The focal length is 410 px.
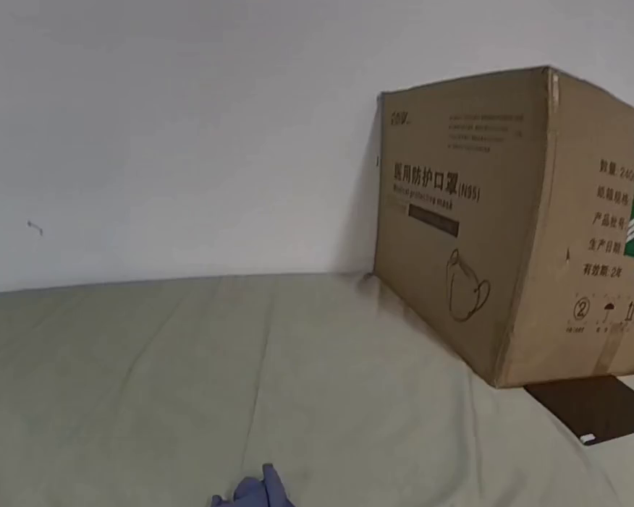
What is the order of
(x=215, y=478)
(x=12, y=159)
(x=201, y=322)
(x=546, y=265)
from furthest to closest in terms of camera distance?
(x=12, y=159) > (x=201, y=322) > (x=546, y=265) > (x=215, y=478)

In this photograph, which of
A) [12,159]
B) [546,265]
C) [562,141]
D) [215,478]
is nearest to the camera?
[215,478]

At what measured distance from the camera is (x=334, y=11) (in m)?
0.966

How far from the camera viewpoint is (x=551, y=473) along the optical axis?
391 mm

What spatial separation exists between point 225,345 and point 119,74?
73.3cm

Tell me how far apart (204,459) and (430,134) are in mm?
727

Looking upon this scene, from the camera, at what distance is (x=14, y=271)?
3.120 feet

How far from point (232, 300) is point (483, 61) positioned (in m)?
0.954

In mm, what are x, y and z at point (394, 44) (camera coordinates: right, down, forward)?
(223, -552, 1016)

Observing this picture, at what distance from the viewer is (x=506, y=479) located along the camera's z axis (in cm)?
38.4

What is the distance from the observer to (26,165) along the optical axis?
895mm

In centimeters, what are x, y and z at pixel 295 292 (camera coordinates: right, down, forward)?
(-4.6, 8.5, 90.3)

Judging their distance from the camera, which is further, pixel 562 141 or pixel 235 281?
pixel 235 281

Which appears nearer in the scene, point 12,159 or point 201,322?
point 201,322

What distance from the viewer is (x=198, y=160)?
39.43 inches

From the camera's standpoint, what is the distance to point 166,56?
3.005 ft

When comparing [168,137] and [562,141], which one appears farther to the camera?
[168,137]

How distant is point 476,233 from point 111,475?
0.643 m

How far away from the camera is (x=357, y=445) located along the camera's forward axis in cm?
43.7

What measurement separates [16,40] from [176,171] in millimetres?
579

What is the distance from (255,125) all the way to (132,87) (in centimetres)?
32.0

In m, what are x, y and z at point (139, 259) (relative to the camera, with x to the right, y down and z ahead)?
(-0.469, 0.004, 1.031)

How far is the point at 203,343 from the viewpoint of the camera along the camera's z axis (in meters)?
0.663
